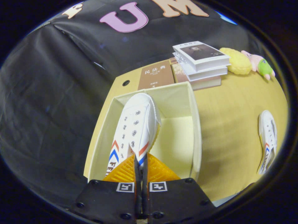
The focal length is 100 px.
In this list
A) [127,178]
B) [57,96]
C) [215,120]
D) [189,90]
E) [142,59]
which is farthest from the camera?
[142,59]

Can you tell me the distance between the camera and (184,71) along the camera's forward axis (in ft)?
1.11

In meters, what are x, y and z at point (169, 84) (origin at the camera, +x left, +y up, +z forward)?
(-0.081, 0.124, 0.377)

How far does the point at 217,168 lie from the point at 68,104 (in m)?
0.83

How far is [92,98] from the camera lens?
0.68 metres

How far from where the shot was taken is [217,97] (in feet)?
1.00

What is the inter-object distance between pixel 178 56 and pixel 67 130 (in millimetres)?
800

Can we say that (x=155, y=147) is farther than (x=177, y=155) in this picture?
Yes

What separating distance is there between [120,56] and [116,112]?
659 mm

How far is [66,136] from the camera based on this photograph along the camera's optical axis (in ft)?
1.53

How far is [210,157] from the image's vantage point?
8.72 inches

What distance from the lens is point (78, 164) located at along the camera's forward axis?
47.1cm

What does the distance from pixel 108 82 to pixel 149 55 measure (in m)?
0.43

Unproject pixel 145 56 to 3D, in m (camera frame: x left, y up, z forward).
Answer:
(0.014, 0.487, 0.672)

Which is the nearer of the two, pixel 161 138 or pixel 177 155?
pixel 177 155

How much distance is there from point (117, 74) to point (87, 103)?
401 millimetres

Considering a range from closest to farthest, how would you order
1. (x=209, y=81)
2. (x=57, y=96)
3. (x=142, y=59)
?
(x=209, y=81) < (x=57, y=96) < (x=142, y=59)

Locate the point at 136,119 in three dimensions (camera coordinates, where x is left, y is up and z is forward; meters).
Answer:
(0.018, -0.013, 0.155)

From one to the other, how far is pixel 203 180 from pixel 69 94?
0.84m

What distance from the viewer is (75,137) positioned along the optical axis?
0.53 m

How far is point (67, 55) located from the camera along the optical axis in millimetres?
461

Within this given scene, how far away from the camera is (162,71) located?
0.45 metres

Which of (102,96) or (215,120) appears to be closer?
(215,120)
